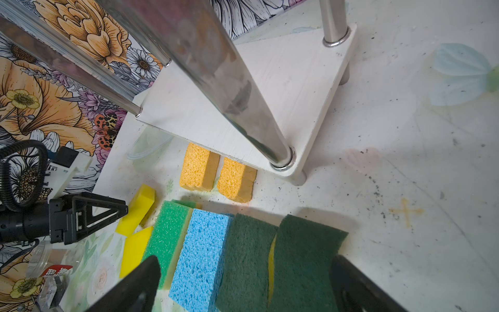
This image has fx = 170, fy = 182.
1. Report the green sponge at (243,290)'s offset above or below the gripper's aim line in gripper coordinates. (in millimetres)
The TCP, moving up or down in the gripper's frame to center on the green sponge at (243,290), needs to go 129 millimetres down.
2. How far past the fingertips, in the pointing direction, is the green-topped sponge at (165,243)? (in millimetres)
139 millimetres more.
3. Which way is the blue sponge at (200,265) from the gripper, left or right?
That's left.
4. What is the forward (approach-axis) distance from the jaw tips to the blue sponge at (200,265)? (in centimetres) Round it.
The blue sponge at (200,265) is 10 centimetres ahead.
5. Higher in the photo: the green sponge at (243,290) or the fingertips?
In the photo, the fingertips appear higher than the green sponge at (243,290).
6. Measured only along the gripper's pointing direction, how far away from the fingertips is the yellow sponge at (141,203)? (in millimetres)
About 242 millimetres, forward only.
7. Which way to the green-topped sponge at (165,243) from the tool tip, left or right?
I'd say left.
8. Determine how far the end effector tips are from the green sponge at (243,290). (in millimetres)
Something like 143 millimetres.
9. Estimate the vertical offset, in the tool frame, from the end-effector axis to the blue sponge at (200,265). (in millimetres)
The gripper's vertical error to the blue sponge at (200,265), expressed in its own frame, is 138 millimetres down.
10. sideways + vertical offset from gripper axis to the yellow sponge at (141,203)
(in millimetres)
It's 219 millimetres left and 149 millimetres down in the gripper's frame.
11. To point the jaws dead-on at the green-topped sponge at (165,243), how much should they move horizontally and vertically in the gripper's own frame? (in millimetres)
Go 125 millimetres left and 143 millimetres down.
